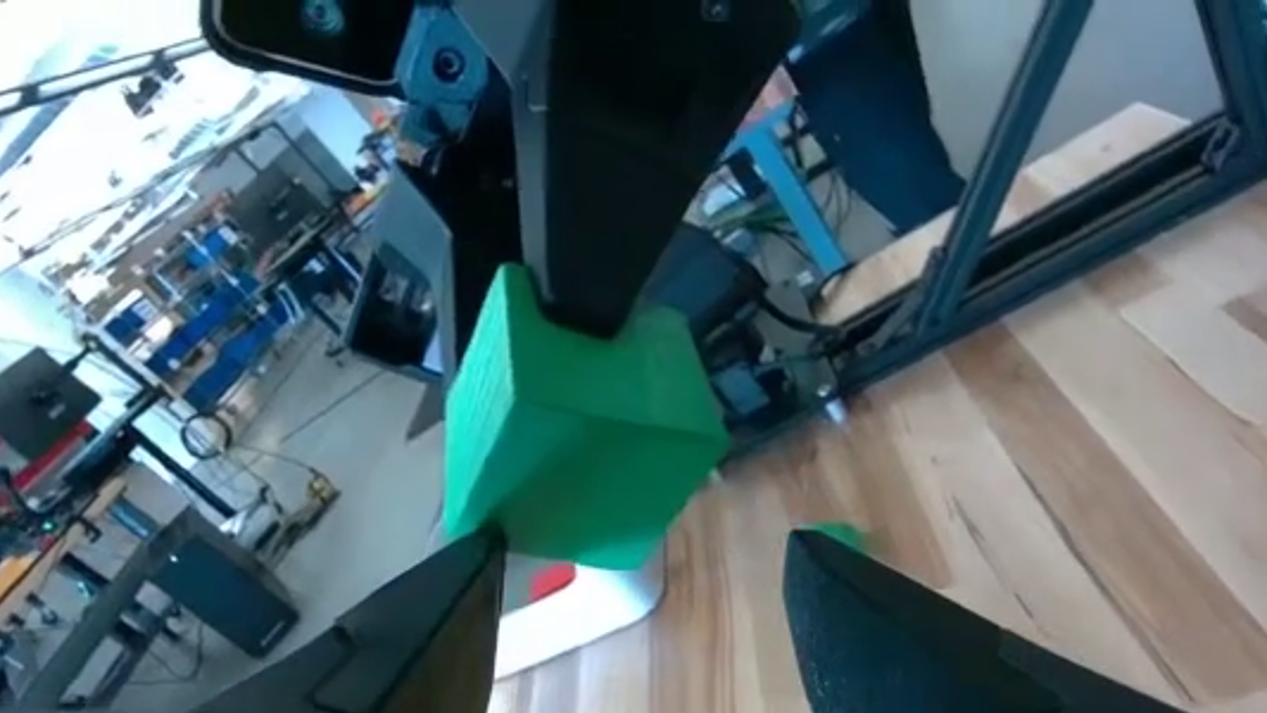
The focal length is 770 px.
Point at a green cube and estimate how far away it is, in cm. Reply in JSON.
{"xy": [581, 440], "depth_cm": 9.6}
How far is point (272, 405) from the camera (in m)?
4.874
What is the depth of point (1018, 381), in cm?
48.4
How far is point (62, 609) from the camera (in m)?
3.486
